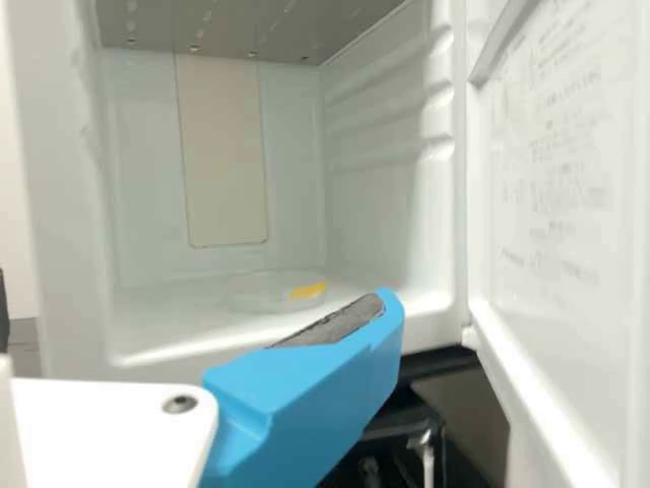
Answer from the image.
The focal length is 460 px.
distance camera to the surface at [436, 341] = 38 centimeters
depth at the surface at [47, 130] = 26 centimeters
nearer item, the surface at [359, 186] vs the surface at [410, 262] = the surface at [410, 262]
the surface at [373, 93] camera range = 48 centimeters
